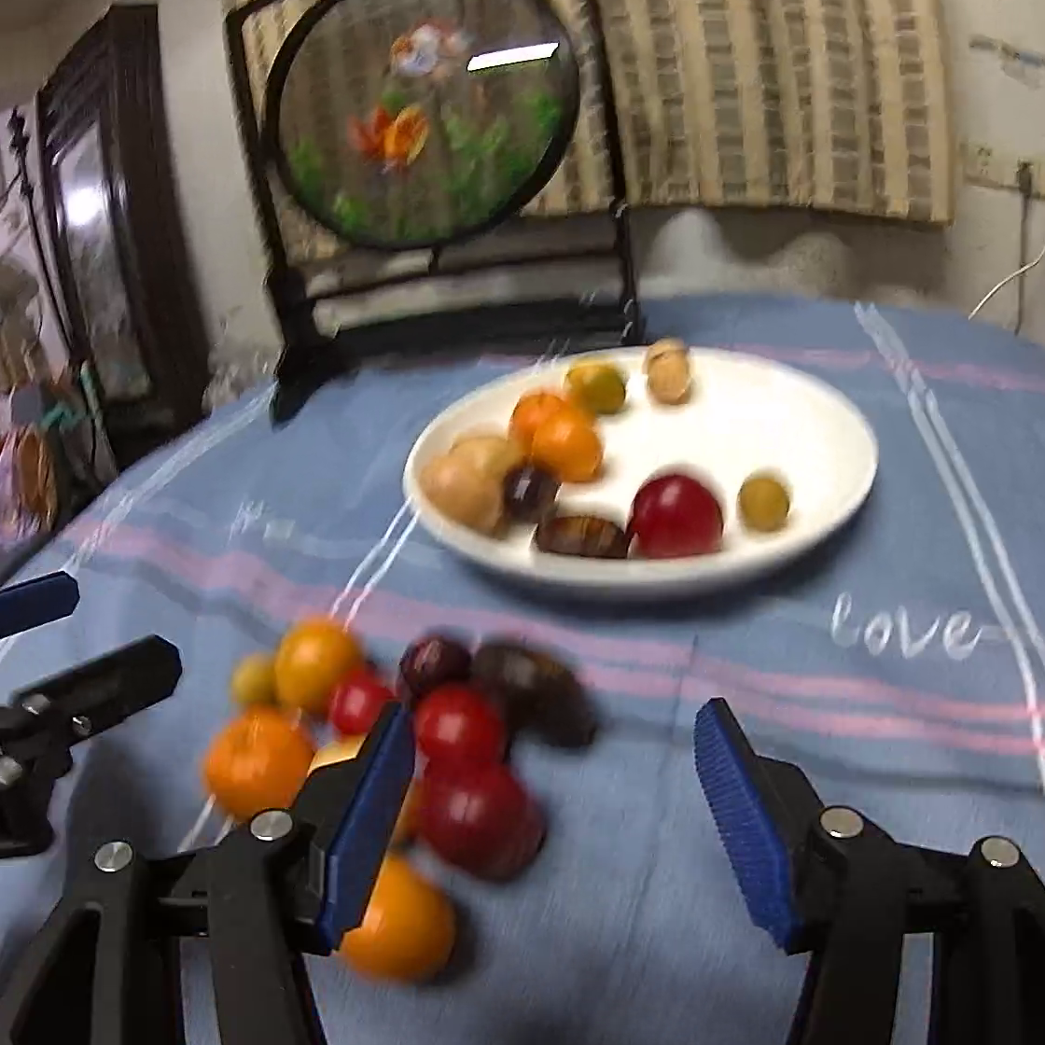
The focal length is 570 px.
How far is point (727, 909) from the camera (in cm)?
13.7
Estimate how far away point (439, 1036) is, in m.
0.12
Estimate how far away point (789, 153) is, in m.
0.73
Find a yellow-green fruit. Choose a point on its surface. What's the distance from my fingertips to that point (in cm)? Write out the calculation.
Where the fingertips would meet: pixel (563, 723), depth ≈ 12.9 cm
Yellow-green fruit: pixel (764, 497), depth ≈ 24.7 cm
Forward = object depth - fingertip depth = 24.7 - 12.9 = 11.8 cm
Right of the fingertips ≈ 9.2 cm
Down from the fingertips ≈ -6.7 cm
Distance = √(forward² + right² + down²) = √(11.8² + 9.2² + (-6.7)²) = 16.4 cm
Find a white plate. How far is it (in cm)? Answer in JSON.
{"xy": [754, 412], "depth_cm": 34.0}
